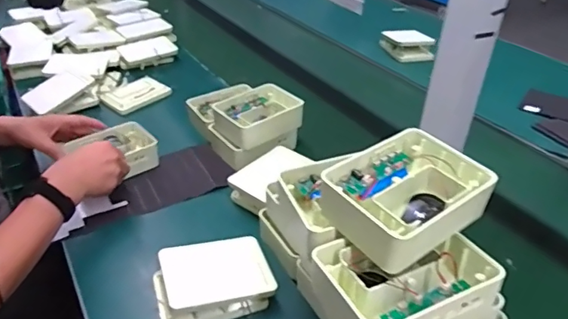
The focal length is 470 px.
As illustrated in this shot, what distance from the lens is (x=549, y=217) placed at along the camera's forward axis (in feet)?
3.010

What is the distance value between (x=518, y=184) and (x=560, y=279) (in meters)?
0.180

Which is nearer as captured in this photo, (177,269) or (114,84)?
(177,269)

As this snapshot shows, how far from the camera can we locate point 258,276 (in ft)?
1.999

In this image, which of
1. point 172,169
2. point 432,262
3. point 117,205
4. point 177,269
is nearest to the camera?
point 432,262

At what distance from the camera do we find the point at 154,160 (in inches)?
33.04

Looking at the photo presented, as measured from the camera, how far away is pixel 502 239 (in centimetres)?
91.7

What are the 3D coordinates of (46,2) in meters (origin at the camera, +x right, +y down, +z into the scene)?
(-0.311, -0.205, 0.586)

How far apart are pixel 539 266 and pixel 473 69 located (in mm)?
541

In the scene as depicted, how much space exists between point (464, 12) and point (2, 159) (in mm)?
1004

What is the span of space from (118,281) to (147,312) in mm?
70

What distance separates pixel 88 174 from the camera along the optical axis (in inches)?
26.89

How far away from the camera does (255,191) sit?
2.543ft

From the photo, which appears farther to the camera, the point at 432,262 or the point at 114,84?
the point at 114,84

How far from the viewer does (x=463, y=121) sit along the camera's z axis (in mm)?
535

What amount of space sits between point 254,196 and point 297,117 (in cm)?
17.9

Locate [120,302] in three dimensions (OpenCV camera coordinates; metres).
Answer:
(-0.217, 0.189, 0.620)

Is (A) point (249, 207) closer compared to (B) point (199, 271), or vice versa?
(B) point (199, 271)

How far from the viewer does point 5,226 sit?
23.78 inches

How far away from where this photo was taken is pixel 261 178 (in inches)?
30.87

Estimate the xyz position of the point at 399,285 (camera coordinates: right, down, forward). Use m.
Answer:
(0.104, 0.113, 0.436)

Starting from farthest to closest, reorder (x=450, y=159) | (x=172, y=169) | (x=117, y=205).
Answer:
1. (x=172, y=169)
2. (x=117, y=205)
3. (x=450, y=159)

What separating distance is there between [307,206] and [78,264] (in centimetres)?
36.1
